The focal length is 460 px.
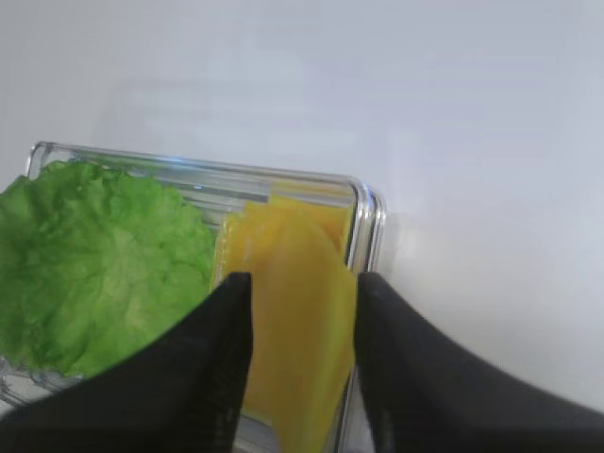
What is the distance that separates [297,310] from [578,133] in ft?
0.470

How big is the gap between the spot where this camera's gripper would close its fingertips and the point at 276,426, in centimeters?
8.7

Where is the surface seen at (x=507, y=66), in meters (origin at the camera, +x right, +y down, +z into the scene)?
(0.095, -0.068, 0.218)

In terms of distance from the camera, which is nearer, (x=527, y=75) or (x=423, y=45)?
(x=527, y=75)

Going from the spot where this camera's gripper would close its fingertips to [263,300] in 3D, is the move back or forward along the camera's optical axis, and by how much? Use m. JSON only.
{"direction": "forward", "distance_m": 0.079}

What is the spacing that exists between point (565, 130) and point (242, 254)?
0.515ft

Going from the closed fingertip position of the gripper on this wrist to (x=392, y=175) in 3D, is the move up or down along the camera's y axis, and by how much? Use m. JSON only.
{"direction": "up", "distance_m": 0.044}

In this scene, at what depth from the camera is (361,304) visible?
10.8 centimetres

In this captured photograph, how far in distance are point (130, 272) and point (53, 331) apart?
5.3cm

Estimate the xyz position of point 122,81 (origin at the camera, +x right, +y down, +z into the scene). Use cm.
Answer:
(-13.0, -9.3, 33.0)

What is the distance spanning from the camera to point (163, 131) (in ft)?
1.008

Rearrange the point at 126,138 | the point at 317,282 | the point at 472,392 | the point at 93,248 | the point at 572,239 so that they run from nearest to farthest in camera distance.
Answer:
1. the point at 472,392
2. the point at 317,282
3. the point at 572,239
4. the point at 93,248
5. the point at 126,138

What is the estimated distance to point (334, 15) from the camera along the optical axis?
0.261 meters

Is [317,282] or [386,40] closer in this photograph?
[317,282]

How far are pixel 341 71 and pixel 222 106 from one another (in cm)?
8.0

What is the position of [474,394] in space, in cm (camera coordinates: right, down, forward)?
(2.3, 2.5, 6.3)

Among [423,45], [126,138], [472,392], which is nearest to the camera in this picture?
[472,392]

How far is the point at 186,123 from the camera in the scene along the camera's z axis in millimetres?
300

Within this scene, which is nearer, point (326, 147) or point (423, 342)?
point (423, 342)

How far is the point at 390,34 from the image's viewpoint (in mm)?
245

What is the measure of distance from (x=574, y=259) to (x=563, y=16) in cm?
10.9

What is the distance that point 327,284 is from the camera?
174mm

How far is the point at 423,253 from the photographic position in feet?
0.738

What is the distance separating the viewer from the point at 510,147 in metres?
0.213

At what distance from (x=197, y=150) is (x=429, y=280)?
0.536 ft

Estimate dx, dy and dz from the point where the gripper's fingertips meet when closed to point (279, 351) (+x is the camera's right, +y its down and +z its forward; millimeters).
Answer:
(-9, 31, 63)

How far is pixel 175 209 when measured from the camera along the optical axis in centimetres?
25.0
